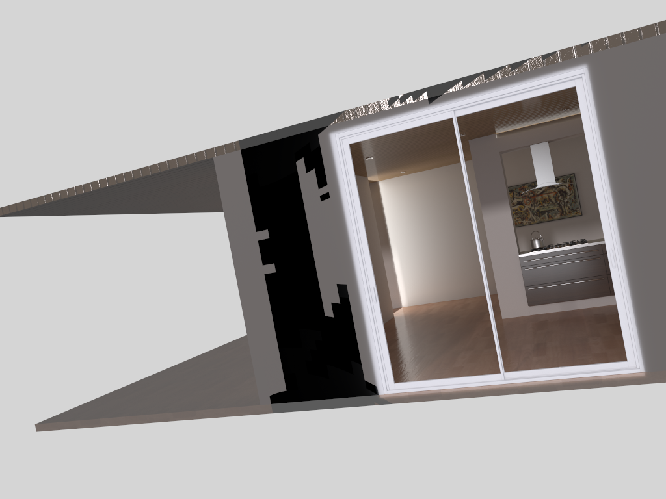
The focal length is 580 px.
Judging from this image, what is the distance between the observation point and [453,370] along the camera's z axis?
6.11 m

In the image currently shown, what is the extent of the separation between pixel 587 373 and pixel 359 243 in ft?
7.70

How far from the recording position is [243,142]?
602 centimetres

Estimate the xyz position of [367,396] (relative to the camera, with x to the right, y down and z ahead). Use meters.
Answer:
(0.35, 1.46, 5.73)

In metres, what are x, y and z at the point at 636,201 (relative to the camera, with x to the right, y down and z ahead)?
(2.50, -0.39, 4.76)

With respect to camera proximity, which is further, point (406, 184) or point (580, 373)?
point (406, 184)

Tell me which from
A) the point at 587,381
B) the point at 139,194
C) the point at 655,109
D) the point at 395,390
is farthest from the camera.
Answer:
the point at 139,194

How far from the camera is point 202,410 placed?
6447mm

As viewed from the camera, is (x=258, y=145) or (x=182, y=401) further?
(x=182, y=401)

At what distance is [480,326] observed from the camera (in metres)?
8.29

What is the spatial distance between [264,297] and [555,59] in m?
3.56

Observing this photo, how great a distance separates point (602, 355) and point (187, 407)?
14.9 feet

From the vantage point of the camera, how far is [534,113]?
7.26m

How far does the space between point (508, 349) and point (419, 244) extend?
549 centimetres

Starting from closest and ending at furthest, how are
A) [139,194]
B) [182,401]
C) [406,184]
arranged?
[182,401] → [139,194] → [406,184]

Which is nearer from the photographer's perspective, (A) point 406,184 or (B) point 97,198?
(B) point 97,198

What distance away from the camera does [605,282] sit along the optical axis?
7.97m

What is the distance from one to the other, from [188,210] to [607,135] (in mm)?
7890

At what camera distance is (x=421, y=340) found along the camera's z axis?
8.06 metres

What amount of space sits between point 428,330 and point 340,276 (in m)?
3.47

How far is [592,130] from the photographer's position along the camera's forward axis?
4871mm

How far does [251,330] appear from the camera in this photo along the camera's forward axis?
20.2ft

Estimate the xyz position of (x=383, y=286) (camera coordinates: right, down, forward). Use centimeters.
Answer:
(93, 69, 1066)
